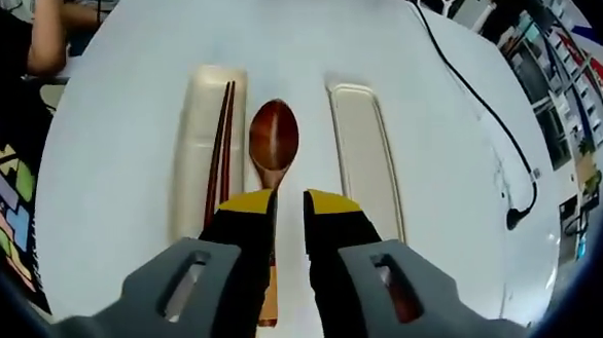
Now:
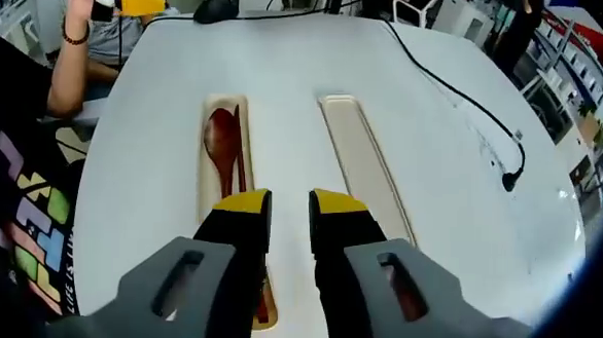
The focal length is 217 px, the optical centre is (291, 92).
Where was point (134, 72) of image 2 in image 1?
[117, 27]
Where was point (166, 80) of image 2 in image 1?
[146, 41]
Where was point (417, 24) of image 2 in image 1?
[440, 13]
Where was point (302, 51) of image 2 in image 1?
[315, 22]
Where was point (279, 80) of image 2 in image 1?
[282, 54]
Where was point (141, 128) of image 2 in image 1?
[108, 100]
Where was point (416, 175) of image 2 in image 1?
[426, 199]
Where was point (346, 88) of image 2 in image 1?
[363, 76]
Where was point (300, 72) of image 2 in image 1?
[310, 47]
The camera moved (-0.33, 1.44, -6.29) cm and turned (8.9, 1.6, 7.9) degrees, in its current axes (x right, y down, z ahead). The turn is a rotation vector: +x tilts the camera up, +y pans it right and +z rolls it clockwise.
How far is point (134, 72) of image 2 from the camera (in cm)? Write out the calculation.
In image 1: (117, 27)
Lens distortion: too large to triangulate
Depth by eye ~ 27.9 cm
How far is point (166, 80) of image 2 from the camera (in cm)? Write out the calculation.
In image 1: (146, 41)
Lens distortion: too large to triangulate
Depth by eye ~ 27.7 cm
